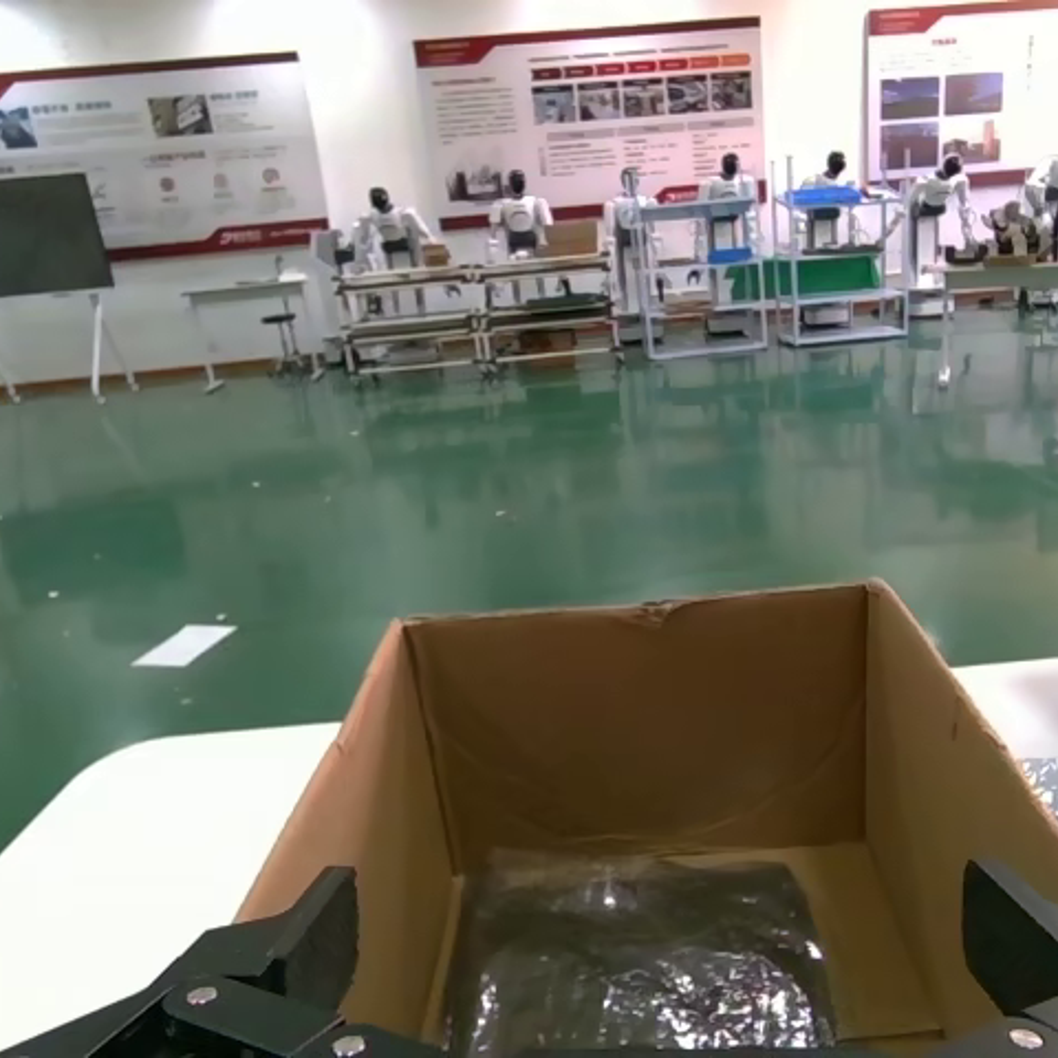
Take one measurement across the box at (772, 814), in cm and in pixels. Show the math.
Real size: about 24.2 cm
Edge pixels: (297, 808), (1049, 819)
Size in pixels = sqrt((1049 - 297)^2 + (819 - 808)^2) = 752 px
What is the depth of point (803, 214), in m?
6.257
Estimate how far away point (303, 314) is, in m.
6.498
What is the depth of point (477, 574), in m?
3.069
